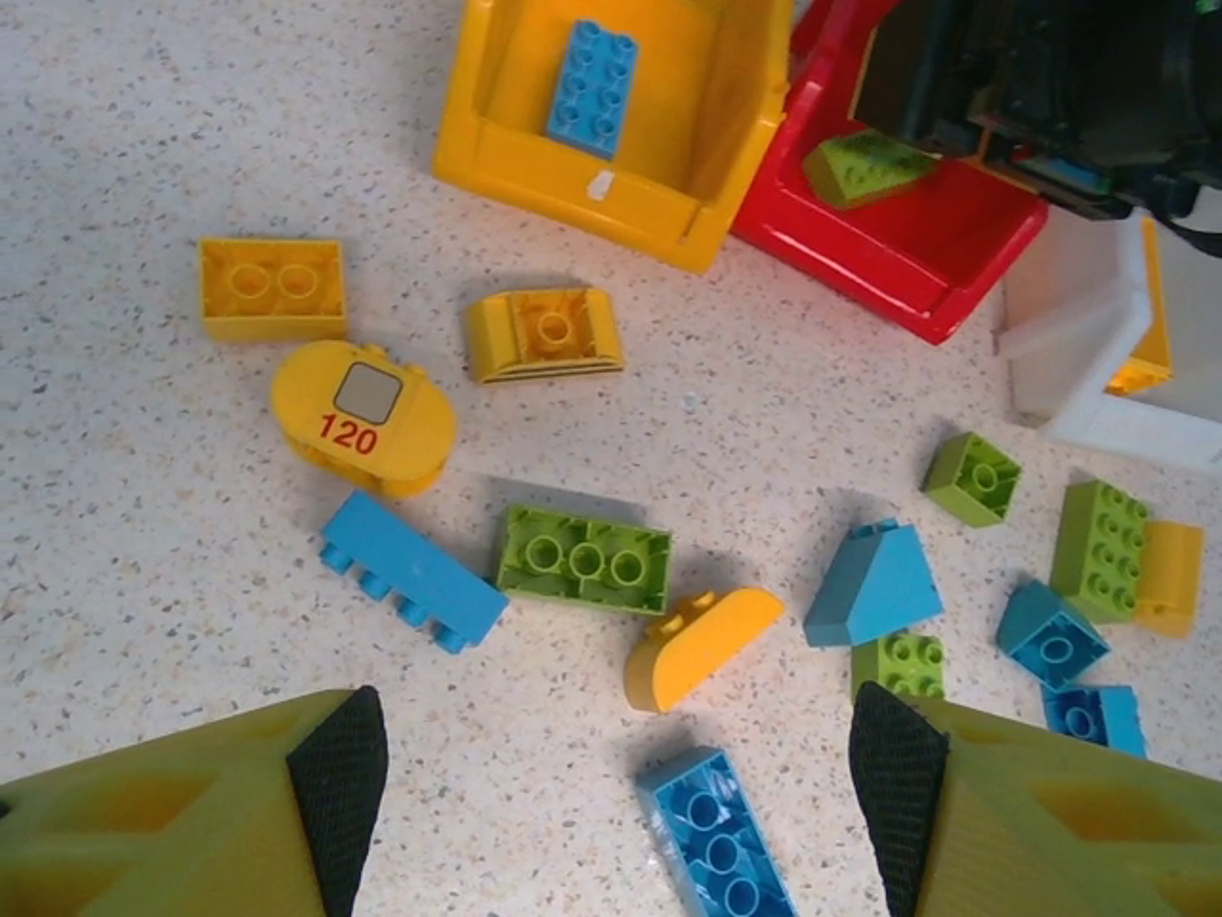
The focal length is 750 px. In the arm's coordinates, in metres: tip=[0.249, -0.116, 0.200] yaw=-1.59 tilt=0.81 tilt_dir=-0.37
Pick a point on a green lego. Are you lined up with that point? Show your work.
Green lego: pixel (583, 556)
Spot straight below the gripper: (444, 690)
Offset right in the image ≈ 0.046 m
Offset up in the image ≈ 0.048 m
Image right, in the arm's axes = (cos(yaw), sin(yaw)) = (cos(-1.59), sin(-1.59)) = (-0.019, -1.000)
Image up, in the arm's axes = (-sin(yaw), cos(yaw)) = (1.000, -0.019)
Move = offset right · image right + offset up · image up = 0.046 · (-0.019, -1.000) + 0.048 · (1.000, -0.019) = (0.047, -0.047) m
Goal = tip + move = (0.249, -0.116) + (0.047, -0.047) = (0.296, -0.163) m
Distance to move = √(0.047² + (-0.047)²) = 0.066 m
Lined up (within 0.02 m)? 0.066 ≥ 0.02, so no
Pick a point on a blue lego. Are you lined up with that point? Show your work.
Blue lego: pixel (590, 86)
Spot straight below the gripper: (444, 690)
Offset right in the image ≈ 0.043 m
Offset up in the image ≈ 0.255 m
Image right, in the arm's axes = (cos(yaw), sin(yaw)) = (cos(-1.59), sin(-1.59)) = (-0.019, -1.000)
Image up, in the arm's axes = (-sin(yaw), cos(yaw)) = (1.000, -0.019)
Move = offset right · image right + offset up · image up = 0.043 · (-0.019, -1.000) + 0.255 · (1.000, -0.019) = (0.254, -0.048) m
Goal = tip + move = (0.249, -0.116) + (0.254, -0.048) = (0.503, -0.164) m
Distance to move = √(0.254² + (-0.048)²) = 0.258 m
Lined up (within 0.02 m)? 0.258 ≥ 0.02, so no
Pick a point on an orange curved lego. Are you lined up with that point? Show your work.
Orange curved lego: pixel (699, 644)
Spot straight below the gripper: (444, 690)
Offset right in the image ≈ 0.086 m
Offset up in the image ≈ 0.017 m
Image right, in the arm's axes = (cos(yaw), sin(yaw)) = (cos(-1.59), sin(-1.59)) = (-0.019, -1.000)
Image up, in the arm's axes = (-sin(yaw), cos(yaw)) = (1.000, -0.019)
Move = offset right · image right + offset up · image up = 0.086 · (-0.019, -1.000) + 0.017 · (1.000, -0.019) = (0.015, -0.086) m
Goal = tip + move = (0.249, -0.116) + (0.015, -0.086) = (0.264, -0.202) m
Distance to move = √(0.015² + (-0.086)²) = 0.087 m
Lined up (within 0.02 m)? 0.087 ≥ 0.02, so no
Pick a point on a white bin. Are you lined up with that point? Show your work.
White bin: pixel (1072, 323)
Spot straight below the gripper: (444, 690)
Offset right in the image ≈ 0.272 m
Offset up in the image ≈ 0.164 m
Image right, in the arm's axes = (cos(yaw), sin(yaw)) = (cos(-1.59), sin(-1.59)) = (-0.019, -1.000)
Image up, in the arm's axes = (-sin(yaw), cos(yaw)) = (1.000, -0.019)
Move = offset right · image right + offset up · image up = 0.272 · (-0.019, -1.000) + 0.164 · (1.000, -0.019) = (0.159, -0.275) m
Goal = tip + move = (0.249, -0.116) + (0.159, -0.275) = (0.408, -0.391) m
Distance to move = √(0.159² + (-0.275)²) = 0.318 m
Lined up (within 0.02 m)? 0.318 ≥ 0.02, so no
